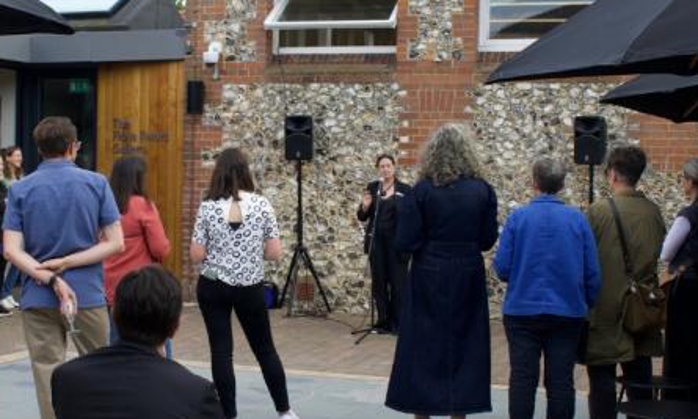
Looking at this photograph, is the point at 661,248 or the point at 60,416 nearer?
the point at 60,416

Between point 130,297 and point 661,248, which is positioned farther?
point 661,248

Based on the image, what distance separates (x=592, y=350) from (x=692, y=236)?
996mm

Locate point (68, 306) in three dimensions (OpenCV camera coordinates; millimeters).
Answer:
(-1369, 474, 5316)

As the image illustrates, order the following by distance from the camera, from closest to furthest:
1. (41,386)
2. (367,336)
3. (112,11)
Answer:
(41,386) → (367,336) → (112,11)

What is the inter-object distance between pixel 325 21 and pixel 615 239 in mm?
7081

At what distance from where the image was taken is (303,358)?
32.2 feet

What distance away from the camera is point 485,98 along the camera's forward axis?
1224cm

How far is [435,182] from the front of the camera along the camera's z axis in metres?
6.31

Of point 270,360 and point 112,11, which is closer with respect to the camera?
point 270,360

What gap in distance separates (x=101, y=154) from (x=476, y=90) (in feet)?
15.9

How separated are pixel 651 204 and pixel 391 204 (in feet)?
15.8

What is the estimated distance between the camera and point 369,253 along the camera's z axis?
11.5 metres

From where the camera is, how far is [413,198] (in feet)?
20.7

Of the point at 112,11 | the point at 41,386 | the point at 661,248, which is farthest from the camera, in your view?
the point at 112,11

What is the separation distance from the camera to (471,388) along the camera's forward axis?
20.7 ft

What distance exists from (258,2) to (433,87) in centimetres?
233

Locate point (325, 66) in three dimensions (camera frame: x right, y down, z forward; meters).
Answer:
(-0.27, -1.64, 12.69)

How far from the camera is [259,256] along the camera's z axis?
6.55m

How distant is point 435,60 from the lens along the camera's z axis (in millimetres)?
12331

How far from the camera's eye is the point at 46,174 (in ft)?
17.9

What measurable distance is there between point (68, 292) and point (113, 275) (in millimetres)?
1340

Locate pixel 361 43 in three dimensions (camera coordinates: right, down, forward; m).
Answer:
(0.14, -1.92, 12.79)
